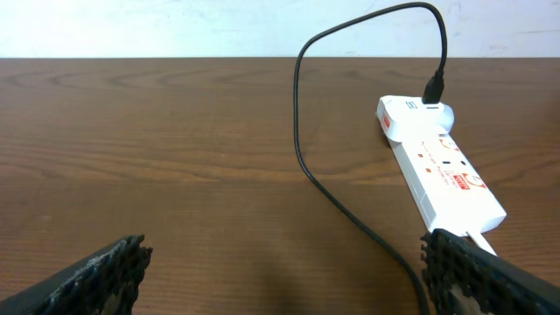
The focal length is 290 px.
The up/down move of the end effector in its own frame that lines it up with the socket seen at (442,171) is 5.2cm down.
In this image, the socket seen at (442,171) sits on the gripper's right.
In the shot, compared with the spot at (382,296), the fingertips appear higher.
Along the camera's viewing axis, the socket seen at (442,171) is 26.6cm out.
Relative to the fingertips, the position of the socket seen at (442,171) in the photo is higher.
